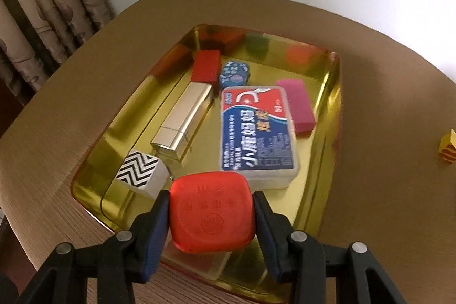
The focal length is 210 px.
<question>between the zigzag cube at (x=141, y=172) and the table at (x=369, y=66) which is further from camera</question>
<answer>The table is more distant.</answer>
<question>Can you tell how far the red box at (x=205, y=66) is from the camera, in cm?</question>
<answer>It's roughly 24.7 cm from the lens.</answer>
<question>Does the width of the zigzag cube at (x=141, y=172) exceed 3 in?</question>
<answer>no</answer>
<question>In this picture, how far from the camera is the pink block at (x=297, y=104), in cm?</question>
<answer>20.1 cm, roughly.</answer>
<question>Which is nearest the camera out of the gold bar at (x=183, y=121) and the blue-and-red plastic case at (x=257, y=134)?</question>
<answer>It looks like the blue-and-red plastic case is nearer.</answer>
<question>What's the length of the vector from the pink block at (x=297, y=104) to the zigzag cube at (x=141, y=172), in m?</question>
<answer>The distance is about 0.161 m.</answer>
